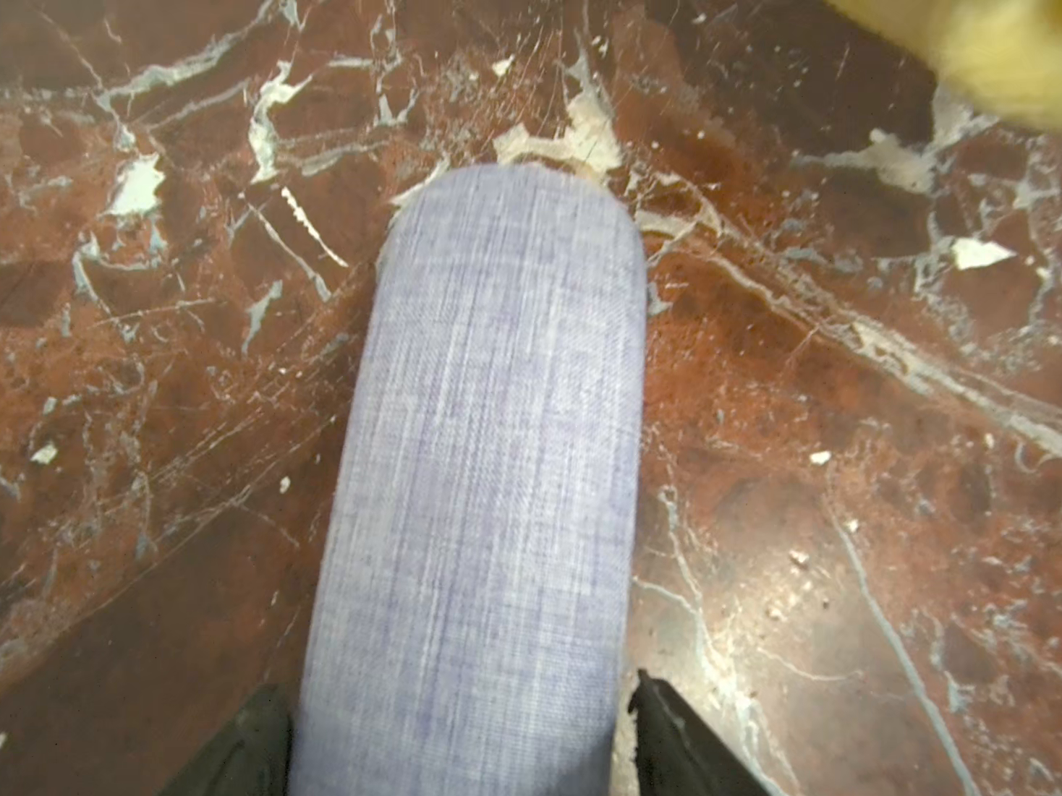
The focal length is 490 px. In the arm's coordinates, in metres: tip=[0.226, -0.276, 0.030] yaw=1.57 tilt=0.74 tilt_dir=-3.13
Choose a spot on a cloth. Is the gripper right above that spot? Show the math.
Cloth: at (457, 715)
Where the gripper would land: (463, 707)
Gap right in the picture ~ -0.001 m
Gap up in the picture ~ 0.003 m
Picture right, in the arm's axes = (cos(yaw), sin(yaw)) = (cos(1.57), sin(1.57)) = (0.001, 1.000)
Picture up, in the arm's axes = (-sin(yaw), cos(yaw)) = (-1.000, 0.001)
Move = gap right * picture right + gap up * picture up = -0.001 * (0.001, 1.000) + 0.003 * (-1.000, 0.001) = (-0.003, -0.001) m
New position = tip + move = (0.226, -0.276) + (-0.003, -0.001) = (0.223, -0.277) m
Length of the move = sqrt((-0.003)**2 + (-0.001)**2) = 0.003 m
Lined up (within 0.02 m)? 0.003 < 0.02, so yes
